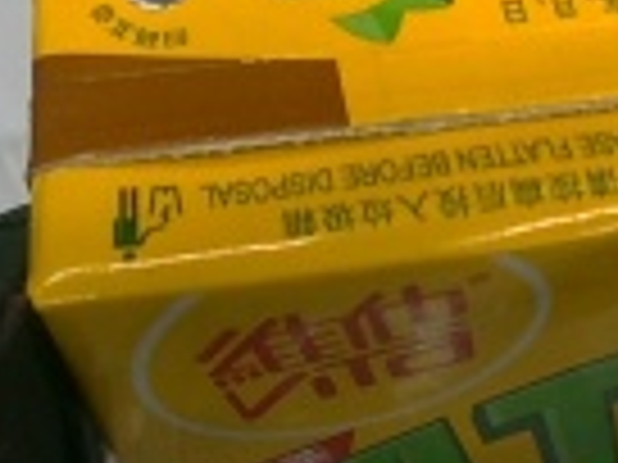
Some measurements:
1. Give the depth of the spot at (115, 138) relative to the camera. Use inches. No need to be exact.
~3 inches
2. So how far away from us is the spot at (311, 11) in this picture in inches? No need to be exact.
~3 inches
3. How far does the camera sit from the yellow VLT drink carton at (402, 201) in inches? No need to be exact.
~3 inches
4. I'm wondering how far the spot at (170, 15) is from the spot at (74, 320). Use inches. No need to be exact.
~1 inch
5. What's the distance to the spot at (74, 320) from the camera position in inches? No need to be exact.
~3 inches
6. Camera-to-spot at (561, 120) range in inches? No need to be exact.
~3 inches
